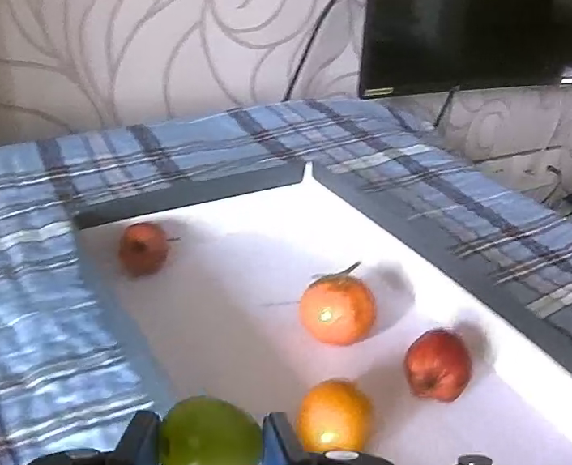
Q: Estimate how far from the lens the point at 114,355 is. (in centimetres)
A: 30.3
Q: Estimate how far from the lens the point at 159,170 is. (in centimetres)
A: 49.2
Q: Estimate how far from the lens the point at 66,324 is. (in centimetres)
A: 32.0
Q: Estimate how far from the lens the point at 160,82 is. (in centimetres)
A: 68.3
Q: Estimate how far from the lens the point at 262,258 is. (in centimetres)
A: 38.3
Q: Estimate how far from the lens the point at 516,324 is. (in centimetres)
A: 29.3
